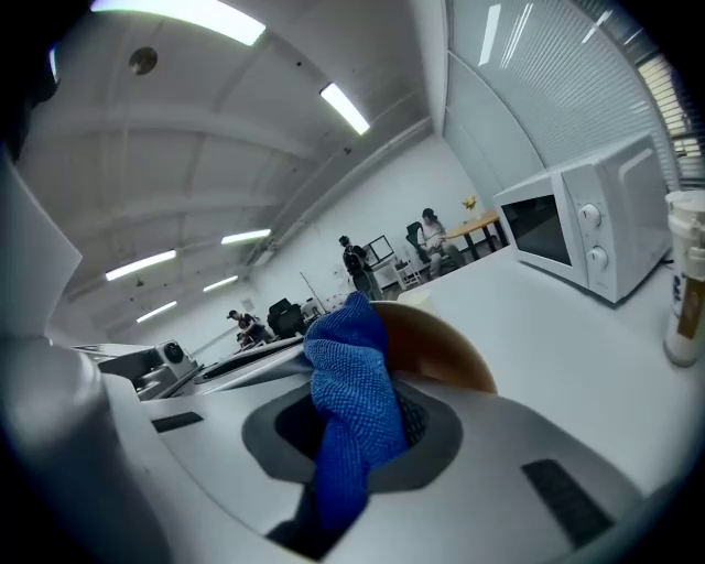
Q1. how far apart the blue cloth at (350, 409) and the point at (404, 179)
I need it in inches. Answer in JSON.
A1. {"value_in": 152.8}

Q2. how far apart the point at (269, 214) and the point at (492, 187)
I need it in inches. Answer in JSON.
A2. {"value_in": 190.9}

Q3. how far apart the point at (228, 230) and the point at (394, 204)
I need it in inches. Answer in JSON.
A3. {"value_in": 159.6}

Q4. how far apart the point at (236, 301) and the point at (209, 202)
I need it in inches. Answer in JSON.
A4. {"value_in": 140.4}

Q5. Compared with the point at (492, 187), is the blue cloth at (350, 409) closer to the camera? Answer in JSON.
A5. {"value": true}

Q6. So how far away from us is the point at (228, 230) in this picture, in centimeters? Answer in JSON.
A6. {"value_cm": 349.0}

